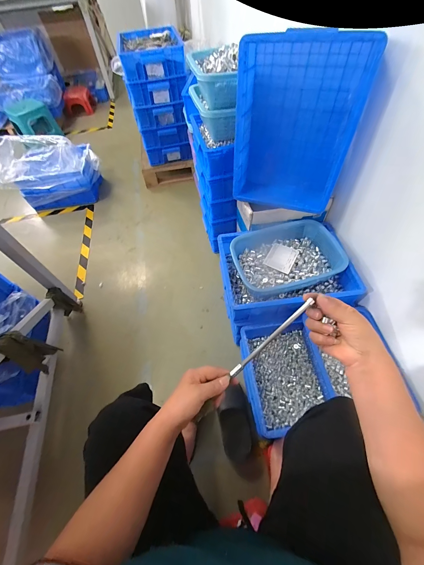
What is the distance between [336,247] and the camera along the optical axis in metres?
0.773

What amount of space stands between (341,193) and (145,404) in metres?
0.830

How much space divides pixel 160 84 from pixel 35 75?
1.546 m

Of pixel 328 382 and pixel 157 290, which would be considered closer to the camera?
pixel 328 382

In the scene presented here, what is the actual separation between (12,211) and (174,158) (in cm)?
124.4

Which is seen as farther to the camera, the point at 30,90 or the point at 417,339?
the point at 30,90

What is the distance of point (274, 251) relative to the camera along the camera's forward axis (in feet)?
2.695

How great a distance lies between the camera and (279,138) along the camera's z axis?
76.1cm

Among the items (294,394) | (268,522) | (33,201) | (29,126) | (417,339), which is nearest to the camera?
(268,522)

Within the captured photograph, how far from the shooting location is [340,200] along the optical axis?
0.793 metres

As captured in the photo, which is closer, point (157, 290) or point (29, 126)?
point (157, 290)

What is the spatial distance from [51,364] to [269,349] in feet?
2.519

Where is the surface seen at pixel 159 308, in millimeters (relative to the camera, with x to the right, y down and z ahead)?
(-238, 117, 1076)

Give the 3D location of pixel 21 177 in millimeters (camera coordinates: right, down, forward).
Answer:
(-1066, -590, 1329)

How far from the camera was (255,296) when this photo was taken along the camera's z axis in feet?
2.582

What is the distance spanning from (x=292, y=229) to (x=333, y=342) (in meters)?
0.582

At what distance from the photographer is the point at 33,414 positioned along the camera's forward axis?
0.710 m

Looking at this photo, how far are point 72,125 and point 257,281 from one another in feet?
7.547

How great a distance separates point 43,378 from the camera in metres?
0.782

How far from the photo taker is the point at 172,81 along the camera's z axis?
1.189 m

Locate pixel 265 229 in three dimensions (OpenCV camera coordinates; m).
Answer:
(0.191, -0.189, 0.848)

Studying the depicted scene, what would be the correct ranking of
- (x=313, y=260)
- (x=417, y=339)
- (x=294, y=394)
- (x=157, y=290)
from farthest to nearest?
(x=157, y=290) → (x=313, y=260) → (x=294, y=394) → (x=417, y=339)

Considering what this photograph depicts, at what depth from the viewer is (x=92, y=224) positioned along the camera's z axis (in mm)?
1401
